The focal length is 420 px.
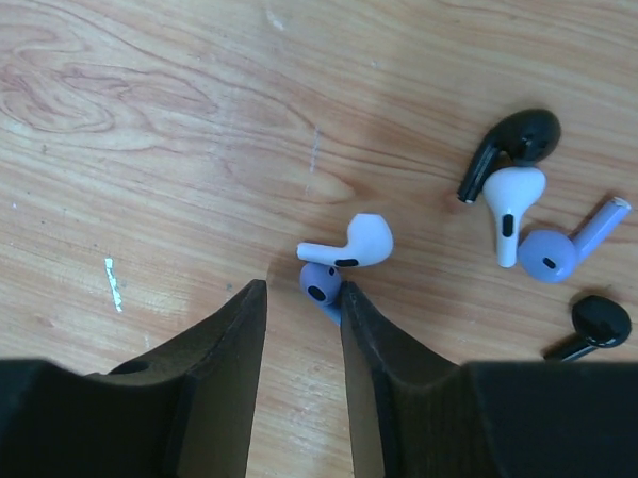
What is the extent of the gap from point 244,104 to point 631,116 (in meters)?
0.109

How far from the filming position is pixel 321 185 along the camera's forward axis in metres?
0.135

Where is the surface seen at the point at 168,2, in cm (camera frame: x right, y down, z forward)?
(-4.4, -6.9, 11.9)

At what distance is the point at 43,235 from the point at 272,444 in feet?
0.446

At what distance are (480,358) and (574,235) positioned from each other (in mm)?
56

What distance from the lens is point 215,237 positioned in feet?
0.495

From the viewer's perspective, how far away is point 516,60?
0.360 feet

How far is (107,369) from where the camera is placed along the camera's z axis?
19.4cm

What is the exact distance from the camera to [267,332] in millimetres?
166

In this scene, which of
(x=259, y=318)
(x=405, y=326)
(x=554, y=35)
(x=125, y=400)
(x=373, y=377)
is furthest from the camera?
(x=405, y=326)

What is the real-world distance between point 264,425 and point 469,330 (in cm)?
10.4

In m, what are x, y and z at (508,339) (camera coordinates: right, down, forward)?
(0.068, 0.036, 0.148)

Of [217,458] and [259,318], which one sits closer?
[217,458]

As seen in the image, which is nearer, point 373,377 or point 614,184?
point 373,377

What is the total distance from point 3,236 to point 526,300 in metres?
0.204

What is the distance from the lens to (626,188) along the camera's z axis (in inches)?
4.68

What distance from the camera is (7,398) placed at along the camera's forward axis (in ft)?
0.107

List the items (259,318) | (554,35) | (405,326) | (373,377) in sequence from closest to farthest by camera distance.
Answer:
(373,377) < (554,35) < (259,318) < (405,326)

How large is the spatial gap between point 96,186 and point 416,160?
11.4 cm

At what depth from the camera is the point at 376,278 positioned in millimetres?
146

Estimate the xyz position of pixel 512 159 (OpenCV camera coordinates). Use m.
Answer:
(0.054, -0.022, 0.114)

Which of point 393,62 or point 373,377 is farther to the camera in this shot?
point 393,62

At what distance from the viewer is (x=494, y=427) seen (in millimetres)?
31
